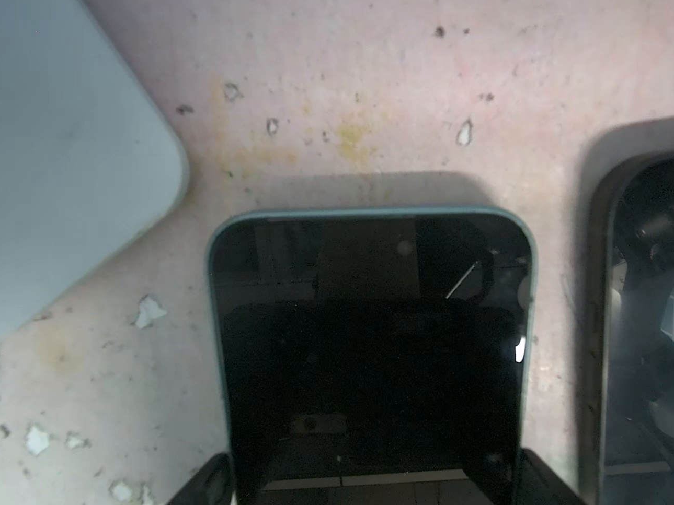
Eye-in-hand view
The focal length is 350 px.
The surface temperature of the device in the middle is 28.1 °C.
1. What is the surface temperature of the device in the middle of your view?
28.1 °C
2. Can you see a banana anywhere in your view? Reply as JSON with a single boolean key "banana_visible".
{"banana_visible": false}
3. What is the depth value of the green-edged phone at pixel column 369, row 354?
8.0 cm.
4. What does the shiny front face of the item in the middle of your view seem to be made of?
It seems to be made of dark, glossy glass.
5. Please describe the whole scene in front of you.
A worn, pale pinkish surface with chips and yellowish stains fills the background. A dark-screened device with a pale green edge sits in the middle, with part of another dark glossy device at the right edge and the rounded corner of a pale bluish-grey object at the upper left. Dark gripper tips show at the bottom, on either side of the middle device.
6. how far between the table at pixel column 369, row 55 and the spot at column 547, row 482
Close to 9.6 cm.
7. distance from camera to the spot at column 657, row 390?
Depth: 8.4 cm.
